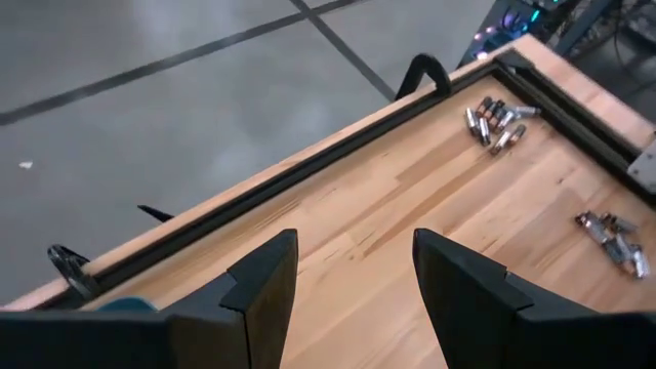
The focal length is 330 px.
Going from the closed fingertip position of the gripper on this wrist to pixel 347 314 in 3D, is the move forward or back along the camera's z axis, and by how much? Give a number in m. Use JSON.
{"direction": "forward", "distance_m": 0.292}

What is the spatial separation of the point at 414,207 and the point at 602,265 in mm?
284

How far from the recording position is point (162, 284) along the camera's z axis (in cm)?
39.1

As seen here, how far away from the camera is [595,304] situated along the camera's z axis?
1.460 feet

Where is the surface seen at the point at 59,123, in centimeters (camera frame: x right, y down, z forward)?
(-122.4, -28.9, 148.8)

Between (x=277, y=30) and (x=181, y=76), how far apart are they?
2.069ft

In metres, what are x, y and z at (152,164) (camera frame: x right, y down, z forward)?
(-0.776, -0.100, 1.441)

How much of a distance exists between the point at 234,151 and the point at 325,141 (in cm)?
110.4

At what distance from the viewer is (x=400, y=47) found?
2015mm

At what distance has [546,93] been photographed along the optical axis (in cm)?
63.0

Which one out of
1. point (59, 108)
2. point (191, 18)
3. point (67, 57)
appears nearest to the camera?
point (59, 108)

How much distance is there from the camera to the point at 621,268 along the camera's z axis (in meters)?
0.48

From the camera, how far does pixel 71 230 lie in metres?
1.26

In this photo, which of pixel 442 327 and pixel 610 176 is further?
pixel 610 176

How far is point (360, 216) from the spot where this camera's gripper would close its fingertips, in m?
0.36

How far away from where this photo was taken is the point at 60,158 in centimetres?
140.4

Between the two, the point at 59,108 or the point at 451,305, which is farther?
the point at 59,108

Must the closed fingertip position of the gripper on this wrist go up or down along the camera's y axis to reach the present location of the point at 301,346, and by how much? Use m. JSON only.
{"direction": "down", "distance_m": 0.163}

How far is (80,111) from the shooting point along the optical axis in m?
1.53

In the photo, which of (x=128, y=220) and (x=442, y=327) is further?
(x=128, y=220)

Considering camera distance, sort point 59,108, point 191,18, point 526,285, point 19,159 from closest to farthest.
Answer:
point 526,285
point 19,159
point 59,108
point 191,18

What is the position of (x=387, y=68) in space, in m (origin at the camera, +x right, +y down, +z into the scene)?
(0.334, -0.688, 1.913)

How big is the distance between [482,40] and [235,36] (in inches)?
53.87

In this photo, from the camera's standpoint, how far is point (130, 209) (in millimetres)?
1333

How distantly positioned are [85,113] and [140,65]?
37.5cm

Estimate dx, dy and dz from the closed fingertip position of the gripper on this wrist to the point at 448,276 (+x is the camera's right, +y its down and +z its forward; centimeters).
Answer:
(1.9, 0.3, -2.7)

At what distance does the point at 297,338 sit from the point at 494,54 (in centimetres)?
64.3
